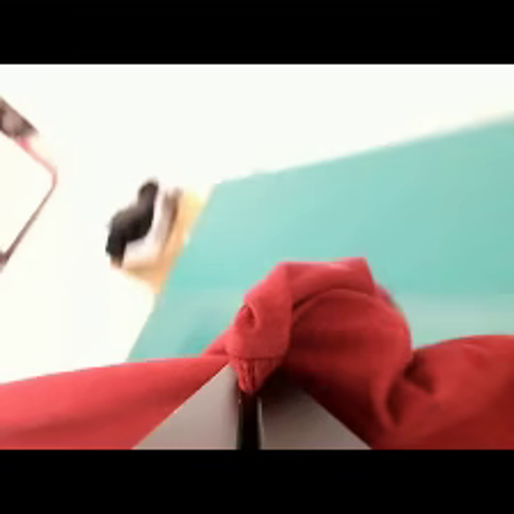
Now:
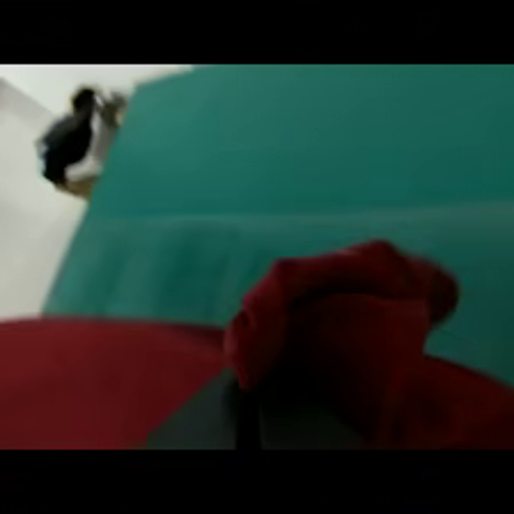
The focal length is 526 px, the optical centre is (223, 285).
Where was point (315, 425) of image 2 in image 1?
on the gripper
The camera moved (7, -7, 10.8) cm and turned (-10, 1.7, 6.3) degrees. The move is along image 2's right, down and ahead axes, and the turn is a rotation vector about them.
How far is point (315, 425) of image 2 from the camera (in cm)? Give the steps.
Match in image 1: it moves with the camera, so can't triangulate
Estimated depth ≈ 13.7 cm
